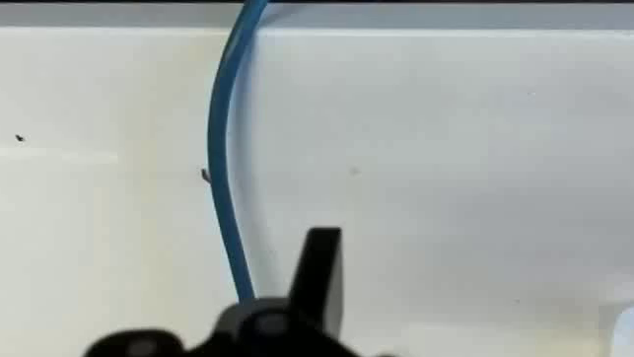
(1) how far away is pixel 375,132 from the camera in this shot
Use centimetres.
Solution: Around 34.4 centimetres.
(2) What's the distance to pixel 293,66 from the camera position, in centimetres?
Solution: Around 33.9 centimetres.
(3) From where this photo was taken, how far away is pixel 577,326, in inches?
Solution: Around 14.5 inches.
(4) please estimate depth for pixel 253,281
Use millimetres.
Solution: Around 406 millimetres.
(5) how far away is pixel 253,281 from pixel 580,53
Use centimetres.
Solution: Around 21.2 centimetres.
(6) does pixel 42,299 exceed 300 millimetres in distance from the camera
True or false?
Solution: True.
